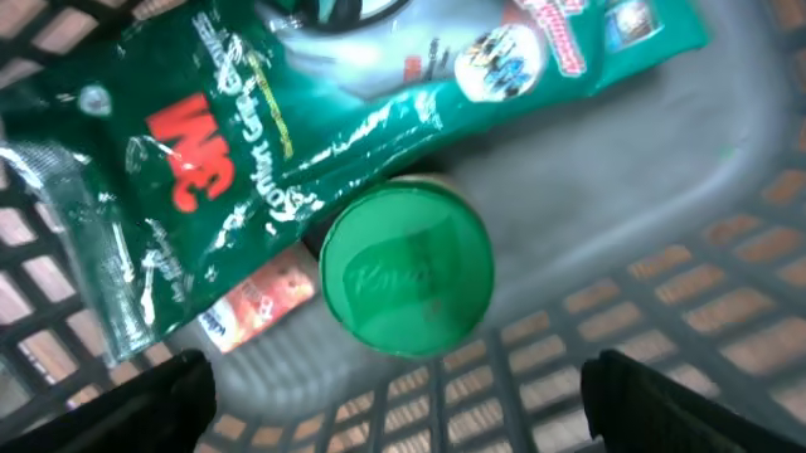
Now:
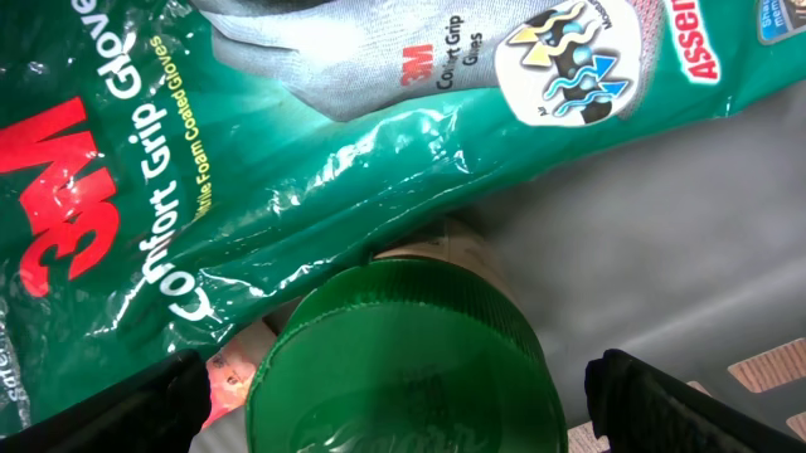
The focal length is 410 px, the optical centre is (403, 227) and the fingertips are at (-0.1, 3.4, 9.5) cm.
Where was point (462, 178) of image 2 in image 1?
[438, 130]
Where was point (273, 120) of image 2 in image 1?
[327, 102]
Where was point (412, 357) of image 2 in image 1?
[410, 220]
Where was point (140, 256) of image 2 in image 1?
[252, 181]
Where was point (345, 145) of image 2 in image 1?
[371, 114]
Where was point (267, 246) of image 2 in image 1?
[328, 172]
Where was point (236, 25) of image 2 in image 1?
[302, 48]
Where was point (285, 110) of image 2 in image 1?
[334, 96]
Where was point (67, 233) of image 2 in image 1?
[199, 175]
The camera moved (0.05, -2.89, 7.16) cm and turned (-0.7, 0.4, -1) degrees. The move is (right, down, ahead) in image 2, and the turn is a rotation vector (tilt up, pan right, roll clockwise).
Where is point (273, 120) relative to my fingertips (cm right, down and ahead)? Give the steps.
Same point in image 1: (327, 102)
Lens distortion: small
With the camera's turn undone = (327, 102) rotated by (0.7, -0.4, 1) degrees = (326, 95)
Shift in x = 326 - 273 = 53 px
Pixels from centre = 326 - 403 = -77 px
Depth = (focal length * move right - pixels from centre * move ahead) / shift = (410 * 0.05 - (-77) * 7.16) / 53 = (20.5 - (-551.32)) / 53 = 571.82 / 53 = 10.8 cm
Right of the camera = (x - centre x) * depth / focal length = (273 - 403) * 10.8 / 410 = -3.4 cm
Down from the camera = (y - centre y) * depth / focal length = (120 - 227) * 10.8 / 410 = -2.8 cm
From the fingertips = (right, down, depth) - fingertips = (-3.4, -2.8, 10.8) - (-0.1, 3.4, 9.5) = (-3.3, -6.2, 1.3) cm
Is that point where the fingertips would close? no
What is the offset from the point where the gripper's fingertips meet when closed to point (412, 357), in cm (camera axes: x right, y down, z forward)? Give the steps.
Same point in image 1: (410, 220)
Lens distortion: small
With the camera's turn undone = (410, 220) rotated by (0.7, -0.4, 1) degrees = (407, 215)
Shift in y = 215 - 357 = -142 px
Pixels from centre = 215 - 227 = -12 px
Depth = (focal length * move down - pixels from centre * move ahead) / shift = (410 * (-2.89) - (-12) * 7.16) / (-142) = (-1184.9 - (-85.92)) / (-142) = -1098.98 / (-142) = 7.7 cm
Right of the camera = (x - centre x) * depth / focal length = (412 - 403) * 7.7 / 410 = 0.2 cm
Down from the camera = (y - centre y) * depth / focal length = (357 - 227) * 7.7 / 410 = 2.4 cm
From the fingertips = (right, down, depth) - fingertips = (0.2, 2.4, 7.7) - (-0.1, 3.4, 9.5) = (0.3, -1.0, -1.8) cm
Is that point where the fingertips would close? maybe
